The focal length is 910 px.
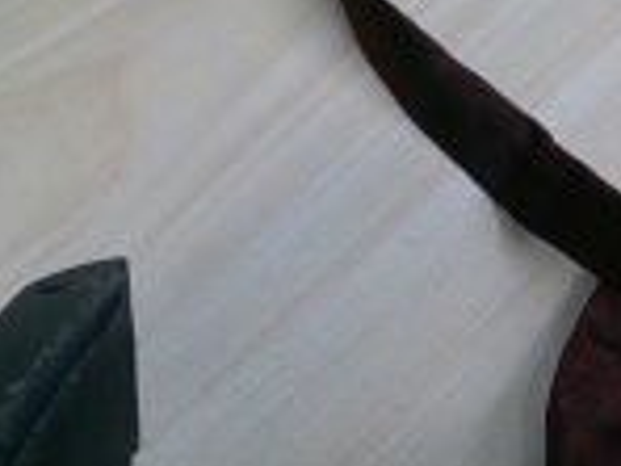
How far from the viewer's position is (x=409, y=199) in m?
0.16

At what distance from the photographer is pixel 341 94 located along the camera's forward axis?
6.62 inches

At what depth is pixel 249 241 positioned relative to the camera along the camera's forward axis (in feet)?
0.51

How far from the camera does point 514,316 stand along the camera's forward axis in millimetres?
145

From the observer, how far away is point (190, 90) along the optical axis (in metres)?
0.17

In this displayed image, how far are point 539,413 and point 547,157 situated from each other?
0.04m

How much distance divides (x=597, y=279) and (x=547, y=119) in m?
0.03

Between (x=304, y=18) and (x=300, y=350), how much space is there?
68mm

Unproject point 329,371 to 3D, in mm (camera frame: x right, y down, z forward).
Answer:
(3, 22, 143)

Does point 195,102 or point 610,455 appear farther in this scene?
point 195,102

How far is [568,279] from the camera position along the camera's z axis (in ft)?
0.48

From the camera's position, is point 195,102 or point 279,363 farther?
point 195,102

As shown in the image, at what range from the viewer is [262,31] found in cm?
17.7

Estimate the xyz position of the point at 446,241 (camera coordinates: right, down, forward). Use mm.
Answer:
(23, 2, 152)

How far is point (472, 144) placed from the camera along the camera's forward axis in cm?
15.8

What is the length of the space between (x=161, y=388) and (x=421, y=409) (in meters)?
0.04

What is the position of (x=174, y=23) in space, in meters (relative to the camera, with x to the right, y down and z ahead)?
(-0.026, -0.040, 0.179)

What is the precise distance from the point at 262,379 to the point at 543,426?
0.144 feet

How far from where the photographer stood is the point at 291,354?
145mm

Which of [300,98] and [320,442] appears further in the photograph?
[300,98]

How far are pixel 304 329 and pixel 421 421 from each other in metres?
0.02
